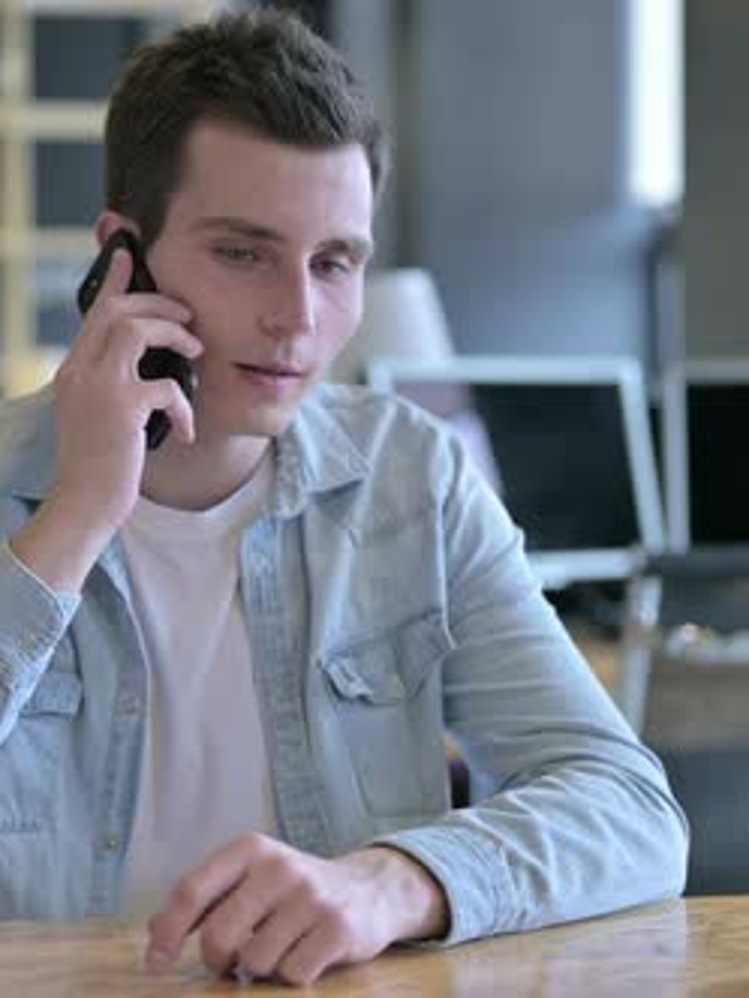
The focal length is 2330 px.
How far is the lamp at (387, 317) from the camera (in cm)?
457.0
